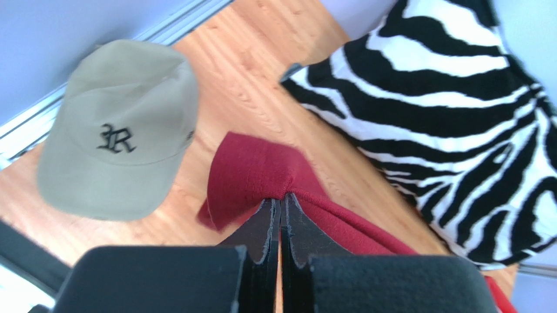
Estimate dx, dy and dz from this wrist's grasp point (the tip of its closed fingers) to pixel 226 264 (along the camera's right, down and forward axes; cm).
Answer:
(-0.6, -0.7, -11.7)

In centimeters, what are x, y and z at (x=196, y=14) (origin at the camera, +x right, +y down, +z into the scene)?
(-15.9, -26.5, 51.5)

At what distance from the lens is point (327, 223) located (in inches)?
6.41

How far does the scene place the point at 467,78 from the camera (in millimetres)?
471

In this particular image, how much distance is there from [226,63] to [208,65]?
0.036 meters

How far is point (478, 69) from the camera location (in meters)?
0.467

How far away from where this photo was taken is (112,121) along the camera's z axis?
35.4cm

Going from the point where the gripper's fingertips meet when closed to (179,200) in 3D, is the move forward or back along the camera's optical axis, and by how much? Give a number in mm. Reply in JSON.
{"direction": "forward", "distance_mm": 301}

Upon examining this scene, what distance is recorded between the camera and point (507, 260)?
66.1 centimetres

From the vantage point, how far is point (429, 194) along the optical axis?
0.582 metres

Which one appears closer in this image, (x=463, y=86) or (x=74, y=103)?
(x=74, y=103)

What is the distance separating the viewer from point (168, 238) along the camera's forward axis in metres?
0.434

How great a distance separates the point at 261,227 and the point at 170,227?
393mm

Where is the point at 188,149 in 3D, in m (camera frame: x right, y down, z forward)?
(-0.156, -0.017, 0.469)

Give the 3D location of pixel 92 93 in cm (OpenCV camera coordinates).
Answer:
(-24.6, -8.5, 36.2)

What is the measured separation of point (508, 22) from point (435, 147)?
0.247 meters

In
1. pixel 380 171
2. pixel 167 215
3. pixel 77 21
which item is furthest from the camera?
pixel 380 171

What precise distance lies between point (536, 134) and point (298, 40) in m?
0.490

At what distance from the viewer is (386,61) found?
0.488 meters

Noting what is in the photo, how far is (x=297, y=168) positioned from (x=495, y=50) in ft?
1.665

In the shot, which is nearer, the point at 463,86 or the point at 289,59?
the point at 463,86

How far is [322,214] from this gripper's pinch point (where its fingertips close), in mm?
30

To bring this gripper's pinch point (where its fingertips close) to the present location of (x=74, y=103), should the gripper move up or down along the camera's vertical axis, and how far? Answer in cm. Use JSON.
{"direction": "up", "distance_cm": 9.0}

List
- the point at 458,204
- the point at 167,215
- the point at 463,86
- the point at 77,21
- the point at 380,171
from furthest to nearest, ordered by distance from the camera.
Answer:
1. the point at 380,171
2. the point at 458,204
3. the point at 463,86
4. the point at 167,215
5. the point at 77,21

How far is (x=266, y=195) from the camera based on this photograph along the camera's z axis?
138 mm

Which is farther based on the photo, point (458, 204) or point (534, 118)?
point (458, 204)

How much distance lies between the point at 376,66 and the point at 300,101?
160 millimetres
